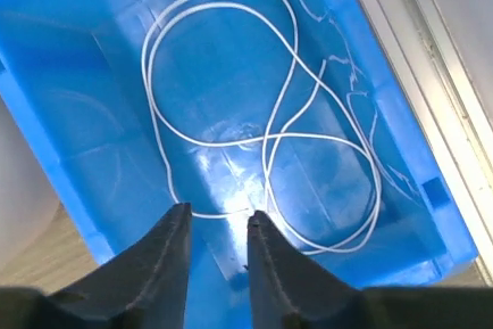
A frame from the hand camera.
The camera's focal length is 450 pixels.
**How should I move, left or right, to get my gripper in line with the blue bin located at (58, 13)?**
left

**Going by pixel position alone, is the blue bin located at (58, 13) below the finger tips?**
no

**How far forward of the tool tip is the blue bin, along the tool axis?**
138mm

